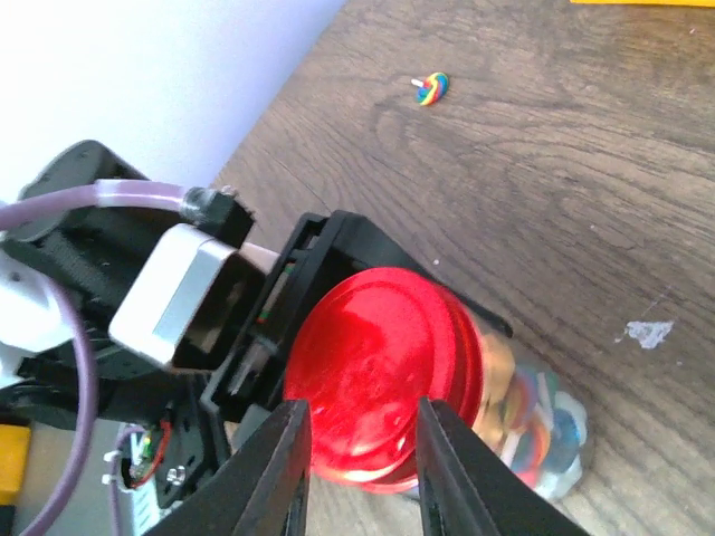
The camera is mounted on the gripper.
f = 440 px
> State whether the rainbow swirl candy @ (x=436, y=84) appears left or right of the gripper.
right
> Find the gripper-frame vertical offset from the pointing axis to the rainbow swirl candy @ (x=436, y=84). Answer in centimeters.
up by 5.8 centimeters
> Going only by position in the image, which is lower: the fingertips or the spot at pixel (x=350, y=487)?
the spot at pixel (x=350, y=487)
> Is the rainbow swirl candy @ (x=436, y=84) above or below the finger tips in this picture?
above
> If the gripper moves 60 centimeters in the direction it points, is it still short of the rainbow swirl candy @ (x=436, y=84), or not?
no
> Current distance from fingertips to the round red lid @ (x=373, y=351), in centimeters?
roughly 3.6 centimeters
